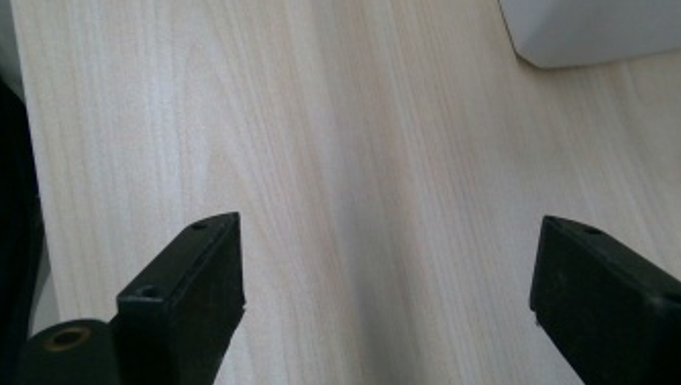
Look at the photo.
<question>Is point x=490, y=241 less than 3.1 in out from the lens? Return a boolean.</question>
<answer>false</answer>
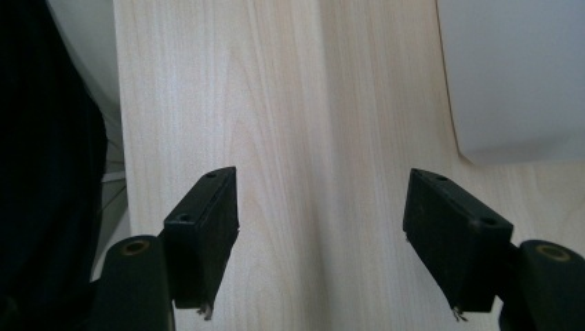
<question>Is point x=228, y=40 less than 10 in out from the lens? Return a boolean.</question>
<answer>true</answer>
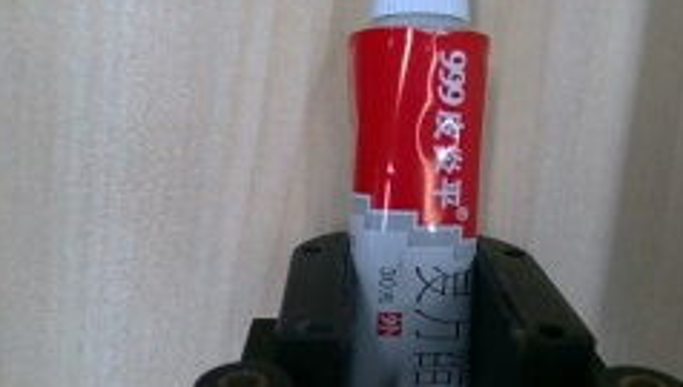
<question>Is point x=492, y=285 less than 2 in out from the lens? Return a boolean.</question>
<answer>false</answer>
